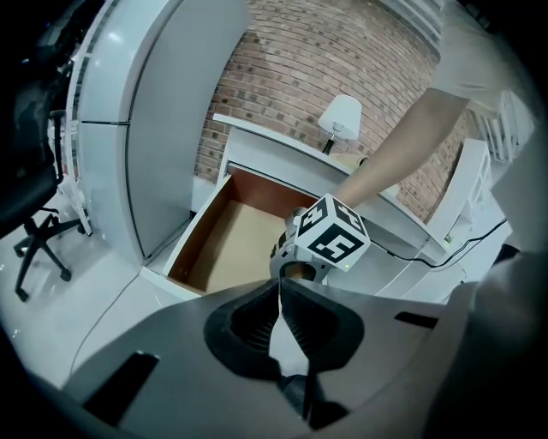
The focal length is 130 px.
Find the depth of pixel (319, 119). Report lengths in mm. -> 533 mm
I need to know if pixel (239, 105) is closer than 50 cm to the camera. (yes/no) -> No
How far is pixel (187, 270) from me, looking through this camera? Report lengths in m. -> 0.242 m
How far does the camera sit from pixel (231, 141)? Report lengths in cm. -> 26.7 cm
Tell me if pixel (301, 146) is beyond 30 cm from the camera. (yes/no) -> No
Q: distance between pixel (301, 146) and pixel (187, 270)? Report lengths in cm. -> 34.9 cm
